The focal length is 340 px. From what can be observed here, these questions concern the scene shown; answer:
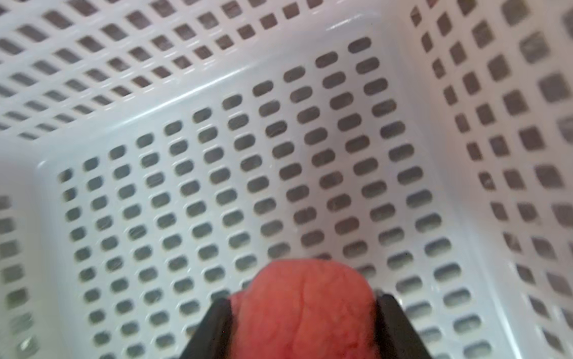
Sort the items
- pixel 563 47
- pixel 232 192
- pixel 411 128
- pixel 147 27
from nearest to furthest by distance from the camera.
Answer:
pixel 563 47, pixel 147 27, pixel 411 128, pixel 232 192

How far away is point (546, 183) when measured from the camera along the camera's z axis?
96 millimetres

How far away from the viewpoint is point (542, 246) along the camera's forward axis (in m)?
0.109

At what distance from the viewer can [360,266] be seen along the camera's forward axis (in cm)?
15.2

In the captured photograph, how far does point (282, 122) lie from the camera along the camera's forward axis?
15.8cm

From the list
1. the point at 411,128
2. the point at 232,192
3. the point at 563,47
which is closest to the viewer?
the point at 563,47

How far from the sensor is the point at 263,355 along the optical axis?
0.272ft

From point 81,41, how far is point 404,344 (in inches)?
5.30

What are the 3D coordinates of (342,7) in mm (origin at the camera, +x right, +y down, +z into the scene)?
(24, -68, 137)

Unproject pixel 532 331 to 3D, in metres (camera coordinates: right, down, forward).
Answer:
(0.091, 0.051, 0.133)

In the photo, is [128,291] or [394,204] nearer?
[394,204]

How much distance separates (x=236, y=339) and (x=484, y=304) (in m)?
0.106

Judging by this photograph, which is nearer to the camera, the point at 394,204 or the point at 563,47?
the point at 563,47

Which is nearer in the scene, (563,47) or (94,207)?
(563,47)

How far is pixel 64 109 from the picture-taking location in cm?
15.1

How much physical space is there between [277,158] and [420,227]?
6.8cm

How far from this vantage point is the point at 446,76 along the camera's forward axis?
0.121m

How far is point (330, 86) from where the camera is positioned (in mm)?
151

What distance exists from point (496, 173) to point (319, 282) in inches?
2.89

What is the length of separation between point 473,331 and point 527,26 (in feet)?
0.368

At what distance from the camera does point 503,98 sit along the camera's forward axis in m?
0.098

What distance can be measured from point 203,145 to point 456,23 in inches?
4.65

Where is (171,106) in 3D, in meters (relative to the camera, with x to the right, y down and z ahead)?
(-0.056, -0.034, 0.165)
